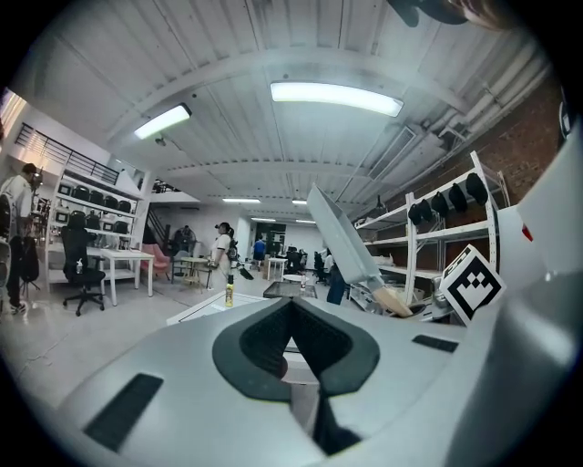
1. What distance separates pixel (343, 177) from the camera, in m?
2.979 m
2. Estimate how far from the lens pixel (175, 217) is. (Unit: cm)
474.1 cm
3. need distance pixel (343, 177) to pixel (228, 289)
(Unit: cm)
320.2 cm
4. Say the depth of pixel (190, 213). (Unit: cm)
477.9 cm
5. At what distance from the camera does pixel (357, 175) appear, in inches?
96.6 in
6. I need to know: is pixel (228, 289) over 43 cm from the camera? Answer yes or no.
Yes
